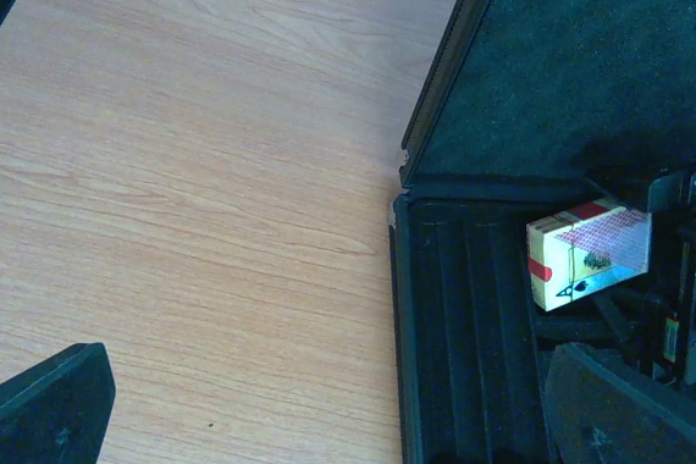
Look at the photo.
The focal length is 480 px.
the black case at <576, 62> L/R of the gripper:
Right.
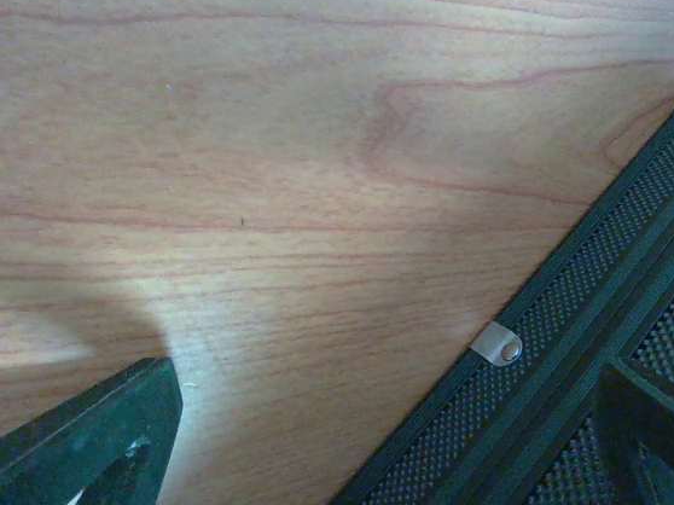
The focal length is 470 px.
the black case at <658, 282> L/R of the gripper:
Right.
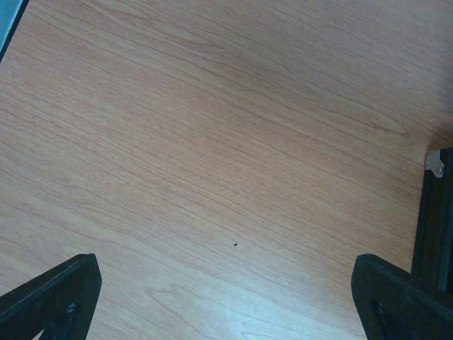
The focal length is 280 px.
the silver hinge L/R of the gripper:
Right.
